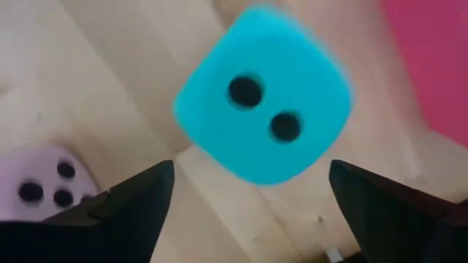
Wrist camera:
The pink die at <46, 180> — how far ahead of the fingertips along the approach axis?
Looks like 0.036 metres.
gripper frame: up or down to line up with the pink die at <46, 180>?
You'd move down.
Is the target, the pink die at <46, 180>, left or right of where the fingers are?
Going by the photo, left.
